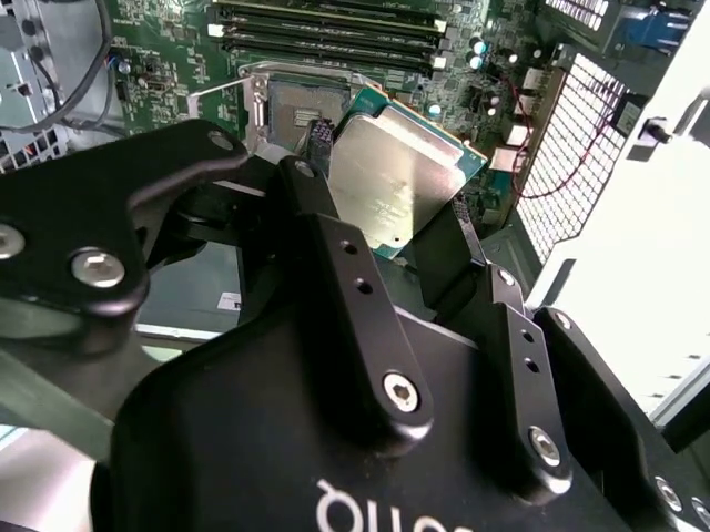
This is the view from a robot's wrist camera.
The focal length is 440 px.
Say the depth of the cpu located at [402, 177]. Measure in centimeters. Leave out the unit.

14.5

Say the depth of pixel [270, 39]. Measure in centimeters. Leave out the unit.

29.5

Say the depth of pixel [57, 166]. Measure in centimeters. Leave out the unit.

7.3

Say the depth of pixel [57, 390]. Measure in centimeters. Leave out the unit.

5.9

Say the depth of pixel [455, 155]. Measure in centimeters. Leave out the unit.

14.0

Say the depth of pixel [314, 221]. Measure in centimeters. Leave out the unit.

9.4

